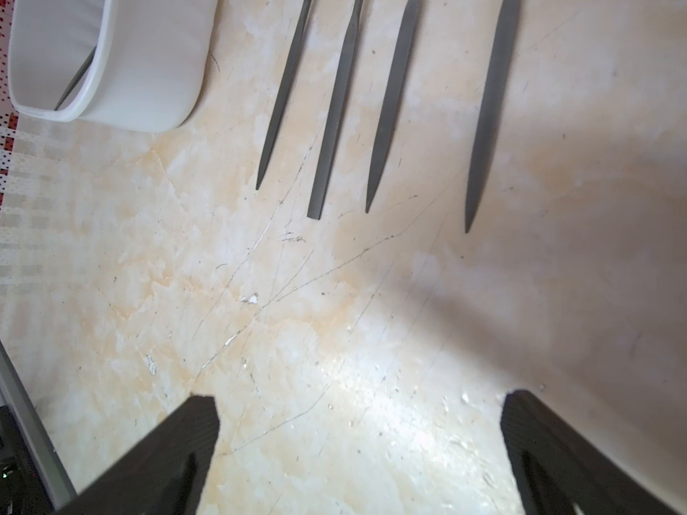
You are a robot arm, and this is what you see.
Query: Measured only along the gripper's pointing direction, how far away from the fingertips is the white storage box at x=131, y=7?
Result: About 137 mm.
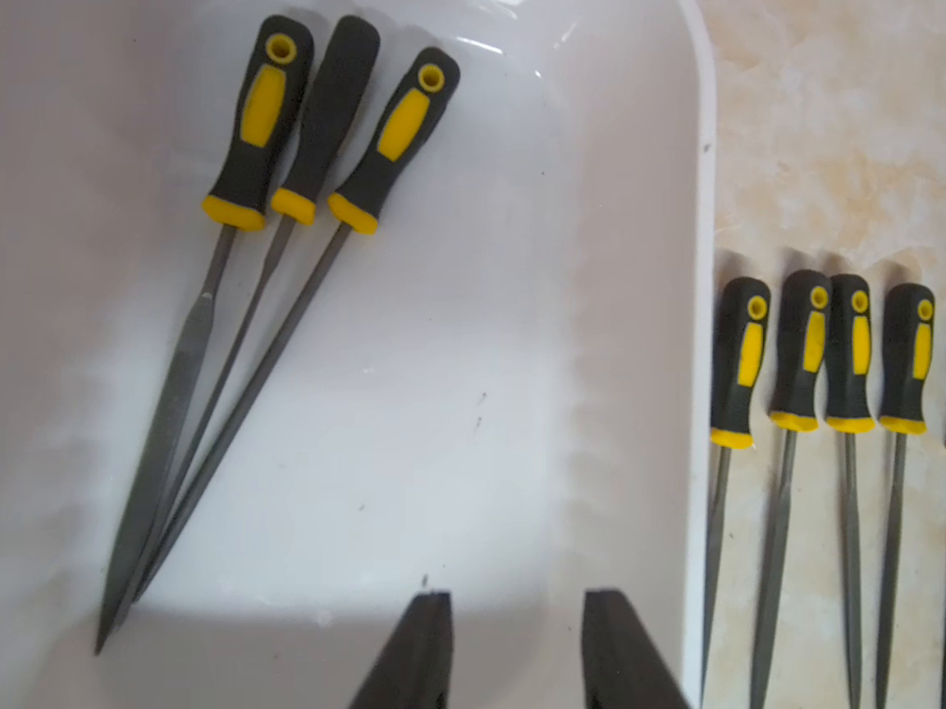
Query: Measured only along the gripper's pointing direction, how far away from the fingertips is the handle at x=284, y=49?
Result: About 121 mm.
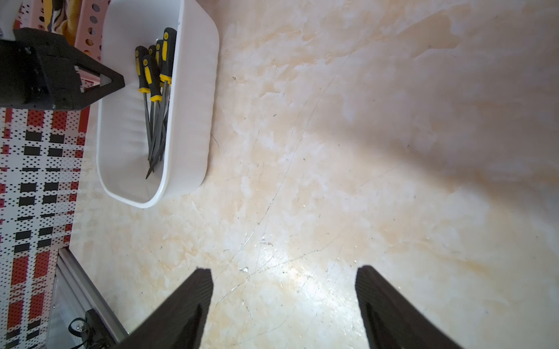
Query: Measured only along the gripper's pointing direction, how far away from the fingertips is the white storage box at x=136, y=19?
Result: About 265 mm.
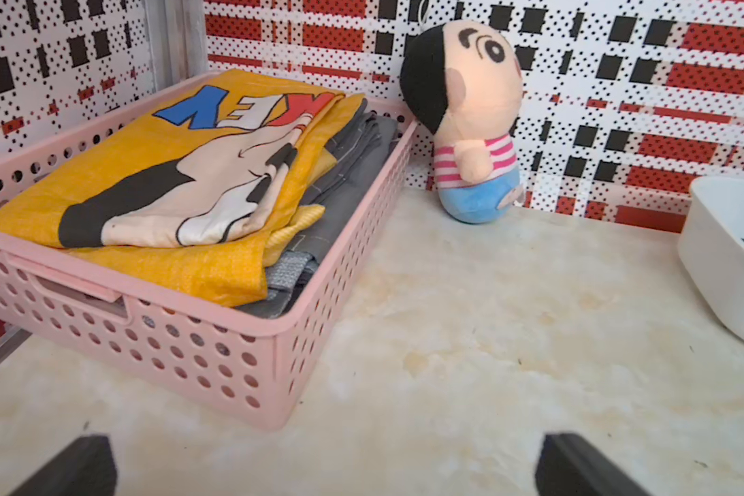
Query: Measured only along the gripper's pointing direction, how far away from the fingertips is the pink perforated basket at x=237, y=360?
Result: About 104 mm.
